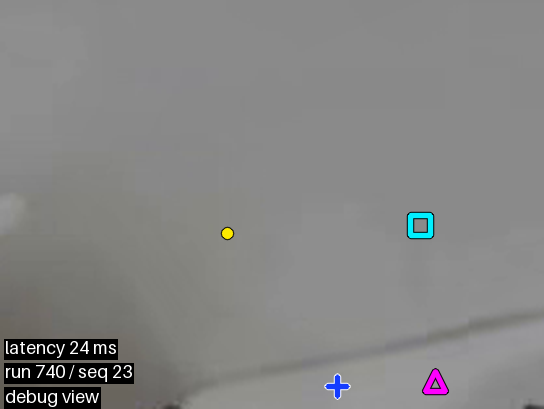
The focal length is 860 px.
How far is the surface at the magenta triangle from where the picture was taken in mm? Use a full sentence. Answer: Along the camera's viewing axis, the surface at the magenta triangle is 629 mm out.
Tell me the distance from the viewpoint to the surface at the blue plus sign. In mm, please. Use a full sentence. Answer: The distance from the camera to the surface at the blue plus sign is 667 mm.
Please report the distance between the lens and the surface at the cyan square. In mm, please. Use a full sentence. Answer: The surface at the cyan square appears at a camera distance of 686 mm.
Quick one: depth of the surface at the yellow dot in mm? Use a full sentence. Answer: The range from the camera to the surface at the yellow dot is 715 mm.
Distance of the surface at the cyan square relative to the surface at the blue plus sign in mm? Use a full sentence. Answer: The distance from the surface at the blue plus sign to the surface at the cyan square is 145 mm.
